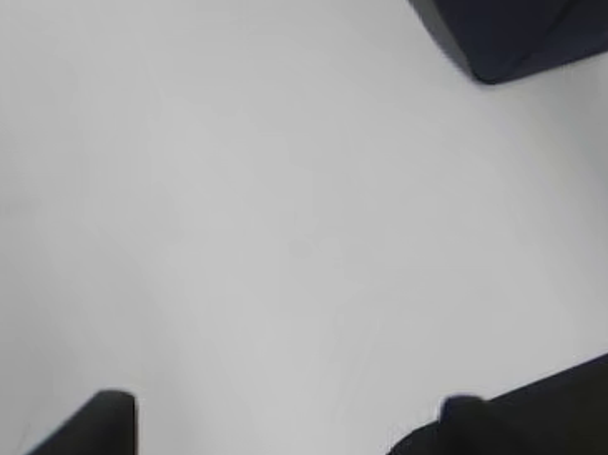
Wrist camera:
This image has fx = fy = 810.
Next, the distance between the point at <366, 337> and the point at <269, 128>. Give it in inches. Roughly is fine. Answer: Approx. 4 inches
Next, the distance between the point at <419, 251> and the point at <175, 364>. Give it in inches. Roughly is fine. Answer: Approx. 4 inches
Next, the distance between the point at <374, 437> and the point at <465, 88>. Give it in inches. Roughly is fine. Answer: Approx. 7 inches
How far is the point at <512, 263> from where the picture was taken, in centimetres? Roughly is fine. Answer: Approx. 35 centimetres
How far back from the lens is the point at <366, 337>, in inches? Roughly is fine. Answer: Approx. 13 inches
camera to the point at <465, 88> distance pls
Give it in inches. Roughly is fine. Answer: Approx. 15 inches
